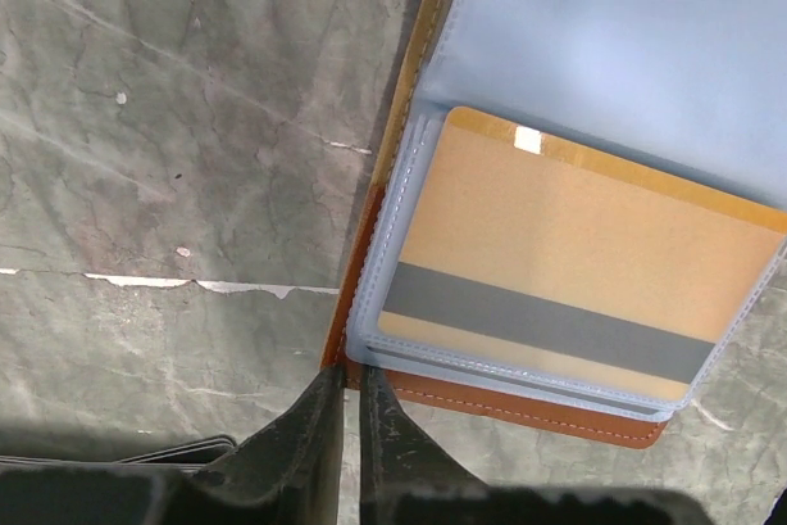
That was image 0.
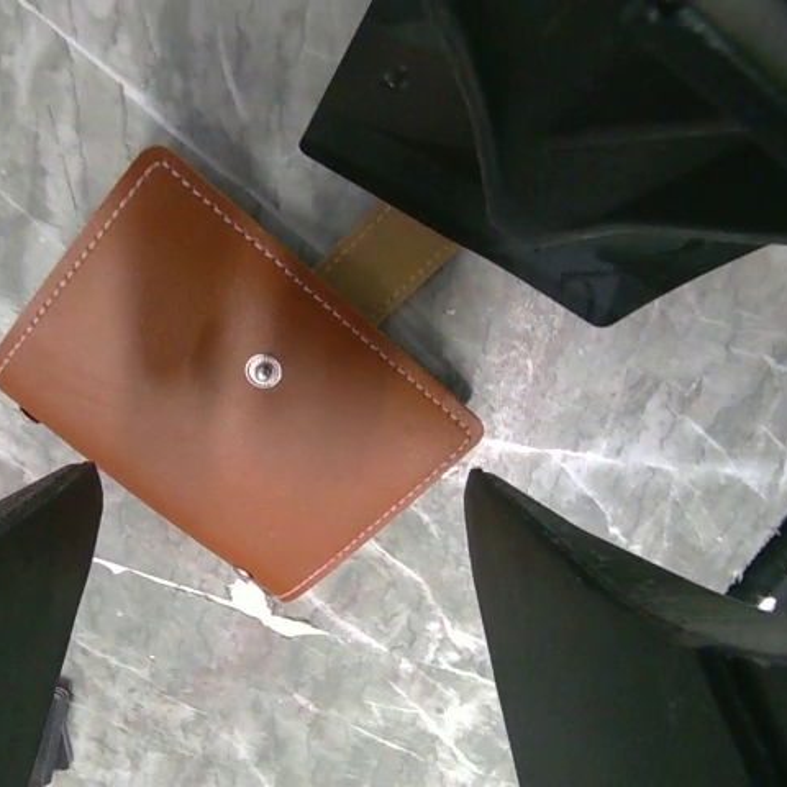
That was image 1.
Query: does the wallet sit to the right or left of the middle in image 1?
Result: left
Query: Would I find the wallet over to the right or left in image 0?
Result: right
